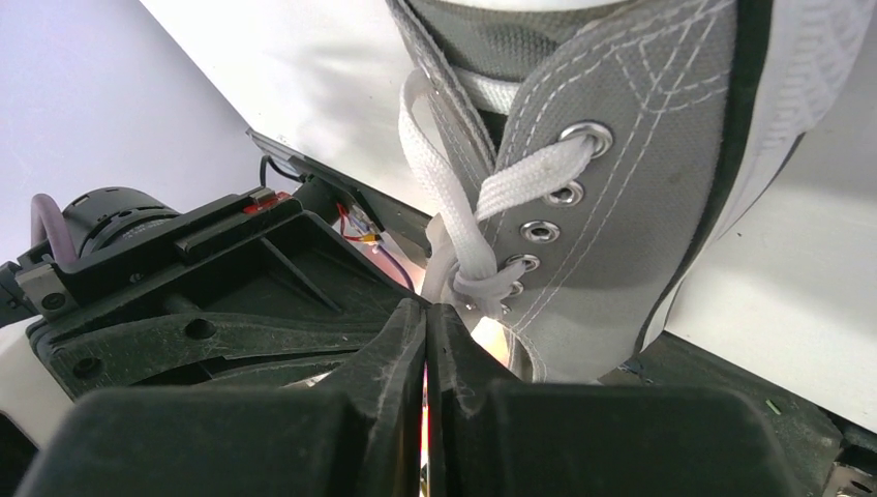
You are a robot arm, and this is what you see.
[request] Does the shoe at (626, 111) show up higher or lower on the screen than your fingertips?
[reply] Higher.
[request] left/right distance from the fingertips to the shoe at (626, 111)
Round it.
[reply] Right by 0.03 meters.
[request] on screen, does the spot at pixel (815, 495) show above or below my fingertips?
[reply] Below.
